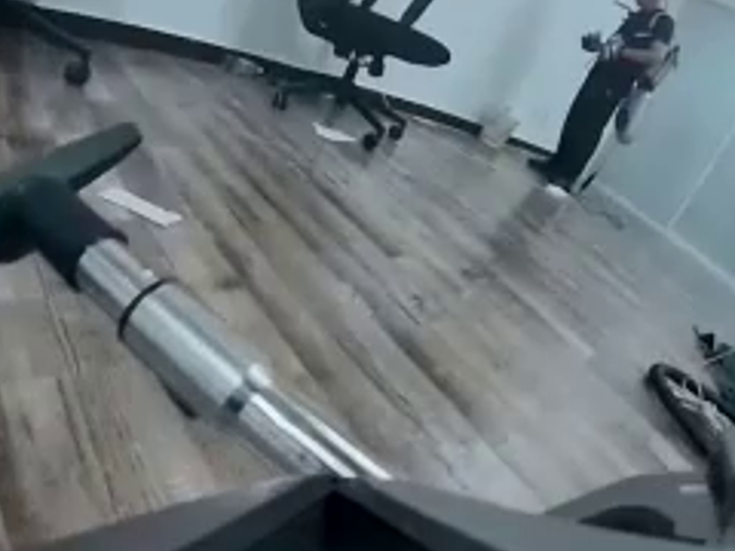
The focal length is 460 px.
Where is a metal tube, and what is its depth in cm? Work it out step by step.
Position in the image: (246, 384)
Edges: (193, 414), (251, 350)
Apparent span = √((251 - 193)² + (414 - 350)²) = 86 px
Actual span ≈ 3.4 cm
Depth = focal length × actual span / apparent span = 460 × 3.4 / 86 = 18.2 cm
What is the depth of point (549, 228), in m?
1.968
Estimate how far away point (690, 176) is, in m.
4.074
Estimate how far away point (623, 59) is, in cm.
264.2
